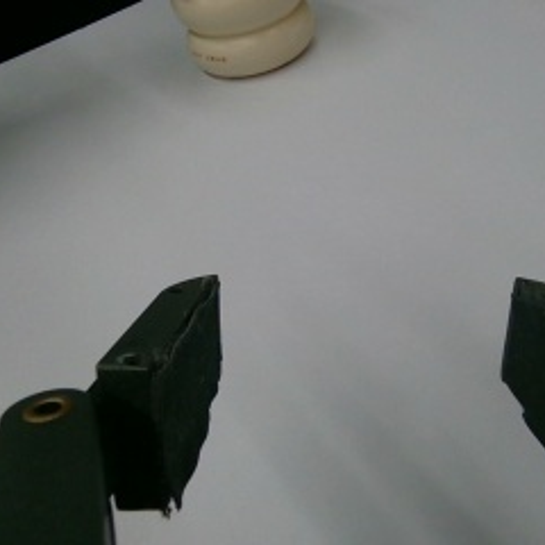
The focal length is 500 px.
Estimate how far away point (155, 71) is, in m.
0.419
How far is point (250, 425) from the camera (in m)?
0.193
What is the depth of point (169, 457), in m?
0.071
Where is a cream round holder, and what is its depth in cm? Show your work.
Pixel: (250, 35)
Opposite edges: (189, 38), (312, 38)
Span in pixels = 312 - 189 = 123 px
Physical span ≈ 9.1 cm
Distance from the camera = focal length × physical span / span in pixels = 500 × 9.1 / 123 = 37.0 cm
